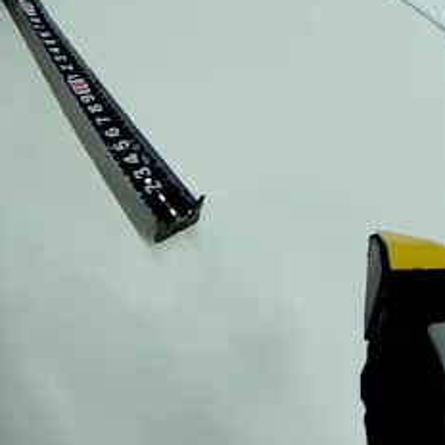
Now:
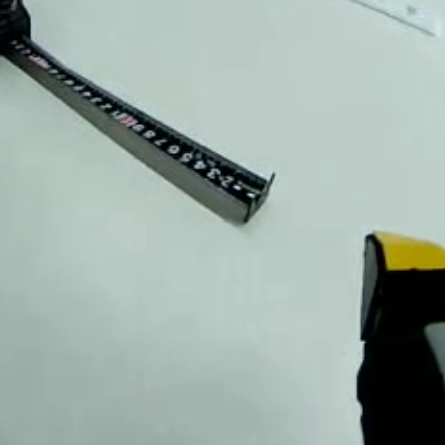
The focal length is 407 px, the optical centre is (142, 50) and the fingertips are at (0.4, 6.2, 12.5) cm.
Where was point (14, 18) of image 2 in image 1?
out of view
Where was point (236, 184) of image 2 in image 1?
[162, 194]
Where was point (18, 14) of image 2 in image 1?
out of view
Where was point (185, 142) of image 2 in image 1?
[127, 127]
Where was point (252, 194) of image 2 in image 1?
[175, 212]
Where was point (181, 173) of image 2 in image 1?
[108, 164]
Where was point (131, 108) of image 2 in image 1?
[91, 74]
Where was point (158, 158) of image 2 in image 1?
[91, 139]
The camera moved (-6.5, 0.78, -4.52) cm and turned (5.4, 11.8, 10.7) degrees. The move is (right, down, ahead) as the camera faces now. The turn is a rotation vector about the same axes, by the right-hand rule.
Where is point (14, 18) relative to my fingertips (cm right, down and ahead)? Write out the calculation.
Match in image 1: out of view, so can't triangulate
Depth by eye: about 33.8 cm
Right of the camera: about -11.1 cm
Down from the camera: about -2.8 cm
Offset = (right, down, depth) - fingertips = (-11.1, -2.8, 33.8) - (0.4, 6.2, 12.5) = (-11.5, -9.0, 21.3) cm
Between the fingers? no
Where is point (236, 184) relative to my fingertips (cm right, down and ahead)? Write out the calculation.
Match in image 1: (162, 194)
Lens distortion: noticeable, but triangulation still works here
With the camera's turn undone = (162, 194) rotated by (-5.4, -11.8, -10.7) degrees = (109, 241)
Parallax in x = 109 - 236 = -127 px
Pixels from centre = 109 - 142 = -33 px
Depth = (focal length * move right - pixels from centre * move ahead) / parallax = (407 * (-6.5) - (-33) * (-4.52)) / (-127) = (-2645.5 - 149.16) / (-127) = -2794.66 / (-127) = 22.0 cm
Right of the camera: about 5.4 cm
Down from the camera: about 7.7 cm
Offset = (right, down, depth) - fingertips = (5.4, 7.7, 22.0) - (0.4, 6.2, 12.5) = (5.0, 1.5, 9.5) cm
Between the fingers? no
